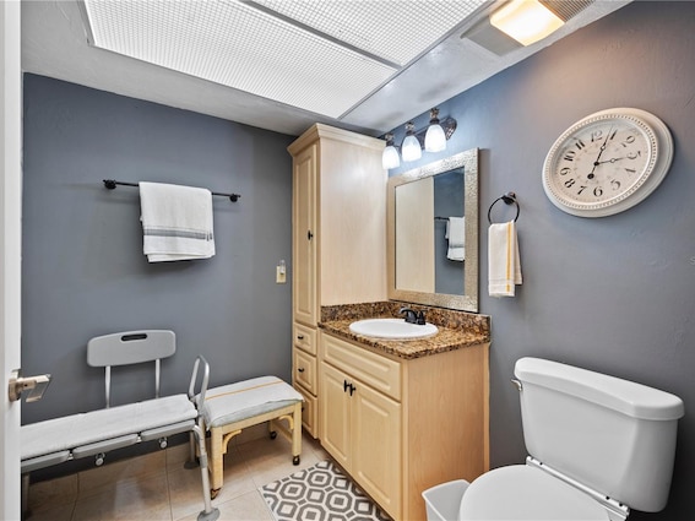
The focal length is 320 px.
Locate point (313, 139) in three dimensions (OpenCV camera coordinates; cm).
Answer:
(-23, -79, 208)

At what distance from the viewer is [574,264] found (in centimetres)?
135

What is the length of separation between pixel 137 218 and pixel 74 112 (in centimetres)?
63

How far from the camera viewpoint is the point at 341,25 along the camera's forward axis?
1260 millimetres

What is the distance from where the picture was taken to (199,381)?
2047 millimetres

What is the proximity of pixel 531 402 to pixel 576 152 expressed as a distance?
103 centimetres

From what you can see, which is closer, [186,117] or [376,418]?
[376,418]

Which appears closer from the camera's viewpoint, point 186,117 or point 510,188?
point 510,188

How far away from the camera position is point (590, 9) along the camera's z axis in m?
1.22

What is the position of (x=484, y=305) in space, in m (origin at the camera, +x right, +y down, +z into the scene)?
(0.71, 0.24, 1.69)

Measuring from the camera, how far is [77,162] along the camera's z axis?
1.72 metres

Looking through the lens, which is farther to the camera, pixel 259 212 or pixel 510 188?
pixel 259 212

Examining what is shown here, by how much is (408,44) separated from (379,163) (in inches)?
37.3

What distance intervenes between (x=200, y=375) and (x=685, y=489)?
2.29 metres

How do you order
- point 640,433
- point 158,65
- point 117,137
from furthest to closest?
point 117,137, point 158,65, point 640,433

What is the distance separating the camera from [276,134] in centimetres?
232

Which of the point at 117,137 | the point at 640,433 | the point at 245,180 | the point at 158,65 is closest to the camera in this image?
the point at 640,433

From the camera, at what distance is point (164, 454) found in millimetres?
1951

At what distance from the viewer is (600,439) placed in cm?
110

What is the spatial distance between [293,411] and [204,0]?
197cm

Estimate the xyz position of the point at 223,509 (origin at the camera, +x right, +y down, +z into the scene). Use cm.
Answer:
(-61, 122, 156)

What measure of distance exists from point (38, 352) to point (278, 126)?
1.90 metres

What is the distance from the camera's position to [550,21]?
124cm
